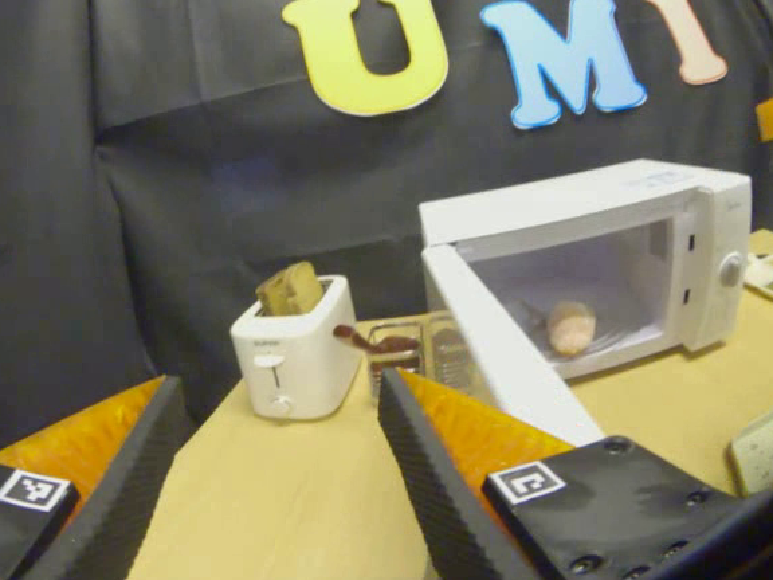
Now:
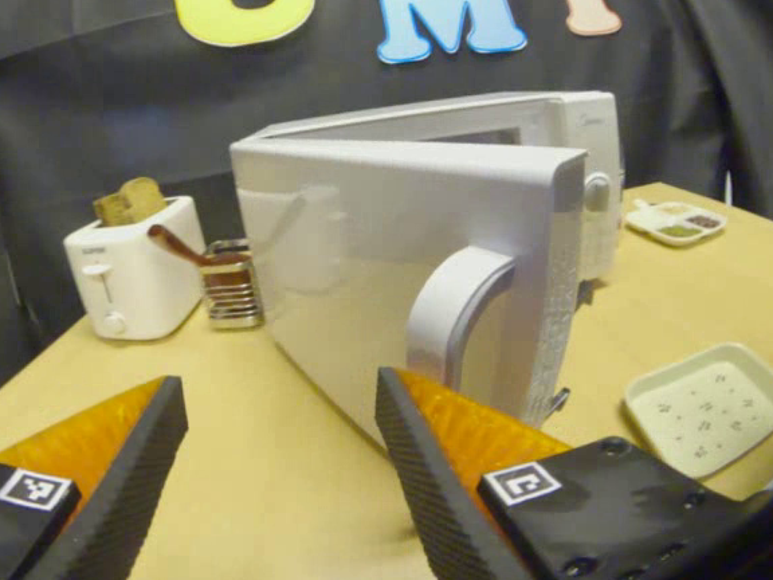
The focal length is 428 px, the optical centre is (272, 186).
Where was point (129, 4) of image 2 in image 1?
[258, 68]
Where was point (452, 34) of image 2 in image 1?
[580, 94]
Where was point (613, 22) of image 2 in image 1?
[720, 67]
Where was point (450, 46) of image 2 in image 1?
[578, 107]
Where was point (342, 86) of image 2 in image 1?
[480, 155]
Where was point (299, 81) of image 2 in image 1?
[437, 150]
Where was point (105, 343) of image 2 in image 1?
[264, 420]
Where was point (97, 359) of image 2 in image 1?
[259, 437]
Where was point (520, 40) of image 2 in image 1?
[640, 96]
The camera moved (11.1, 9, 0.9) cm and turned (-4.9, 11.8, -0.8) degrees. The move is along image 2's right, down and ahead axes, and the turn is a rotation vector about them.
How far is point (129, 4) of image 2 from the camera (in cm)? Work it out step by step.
Match in image 1: (258, 68)
Lens distortion: too large to triangulate
Depth by eye ~ 82.4 cm
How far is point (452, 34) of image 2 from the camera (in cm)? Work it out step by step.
Match in image 1: (580, 94)
Lens distortion: too large to triangulate
Depth by eye ~ 81.5 cm
